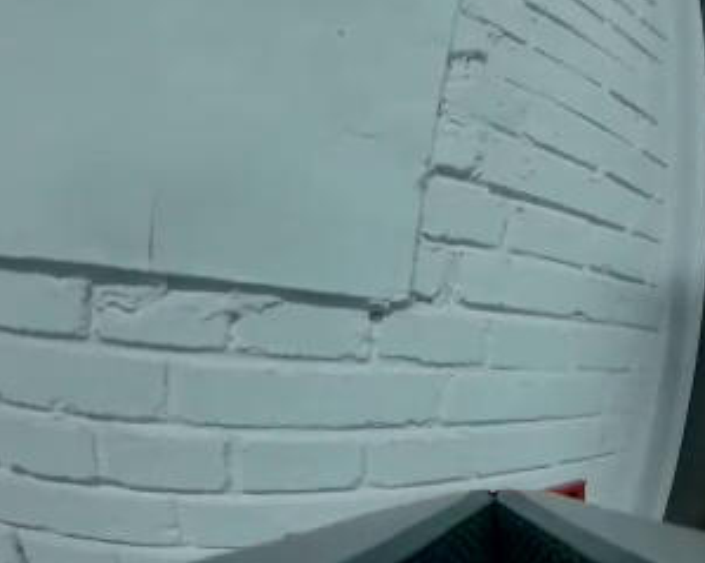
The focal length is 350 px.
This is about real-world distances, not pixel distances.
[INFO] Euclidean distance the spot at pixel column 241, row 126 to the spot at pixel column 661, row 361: 59.2 centimetres.
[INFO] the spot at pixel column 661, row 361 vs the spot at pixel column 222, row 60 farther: The spot at pixel column 661, row 361.
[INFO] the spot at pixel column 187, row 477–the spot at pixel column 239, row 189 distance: 25.2 centimetres.
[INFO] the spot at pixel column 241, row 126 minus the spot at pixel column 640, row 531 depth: 24.7 centimetres.
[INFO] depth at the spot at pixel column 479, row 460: 34.2 centimetres.
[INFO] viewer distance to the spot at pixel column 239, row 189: 30.3 centimetres.
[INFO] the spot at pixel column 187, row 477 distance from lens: 30.2 centimetres.
